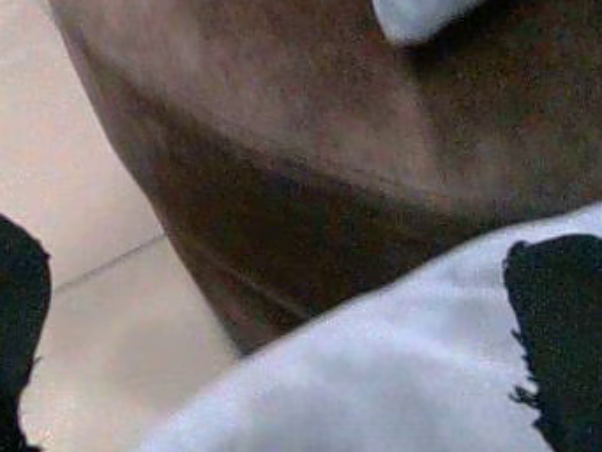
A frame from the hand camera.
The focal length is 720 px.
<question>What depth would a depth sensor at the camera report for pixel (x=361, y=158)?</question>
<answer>26.9 centimeters</answer>
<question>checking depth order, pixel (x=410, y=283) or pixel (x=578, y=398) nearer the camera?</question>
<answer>pixel (x=578, y=398)</answer>
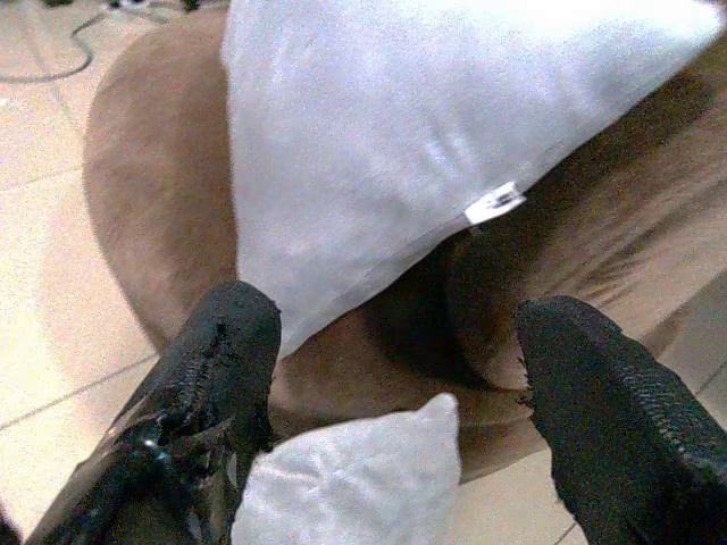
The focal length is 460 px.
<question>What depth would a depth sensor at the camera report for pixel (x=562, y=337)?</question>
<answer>8.7 centimeters</answer>
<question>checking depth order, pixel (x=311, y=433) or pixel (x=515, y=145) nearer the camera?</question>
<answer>pixel (x=515, y=145)</answer>
